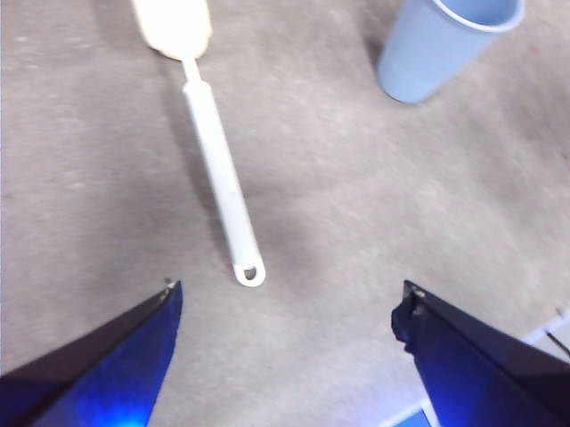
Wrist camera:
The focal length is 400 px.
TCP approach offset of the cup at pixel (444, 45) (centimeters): 22
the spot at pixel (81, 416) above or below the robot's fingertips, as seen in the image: below
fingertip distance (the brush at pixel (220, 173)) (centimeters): 19
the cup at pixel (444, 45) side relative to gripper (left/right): right
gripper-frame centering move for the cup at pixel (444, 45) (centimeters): right: 11; up: 8
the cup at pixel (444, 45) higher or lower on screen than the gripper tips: higher
